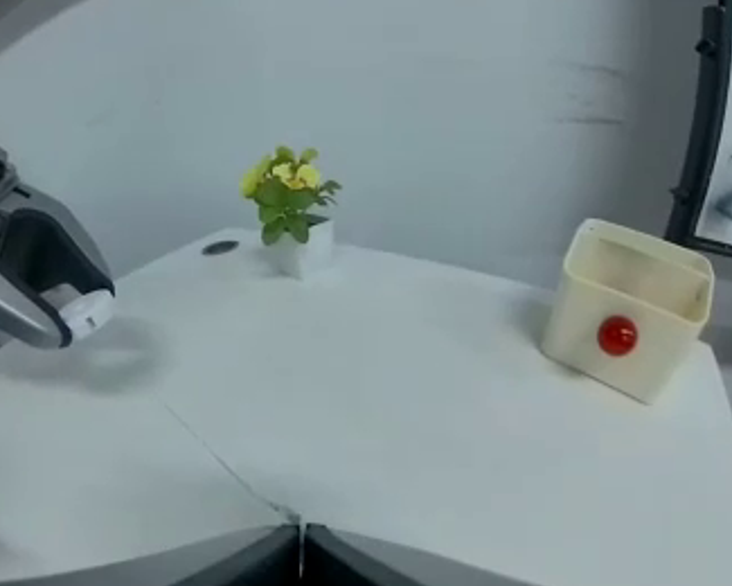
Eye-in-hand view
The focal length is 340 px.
**Is point <100, 219> nearer the camera than point <356, 400>, or is it the reverse?**
Point <356, 400>.

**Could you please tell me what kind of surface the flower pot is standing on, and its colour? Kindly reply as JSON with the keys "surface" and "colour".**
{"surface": "table", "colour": "white"}

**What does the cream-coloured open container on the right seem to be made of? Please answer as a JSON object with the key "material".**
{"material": "plastic"}

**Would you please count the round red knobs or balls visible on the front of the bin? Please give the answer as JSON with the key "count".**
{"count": 1}

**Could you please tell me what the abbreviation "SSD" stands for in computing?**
Solid-state drive

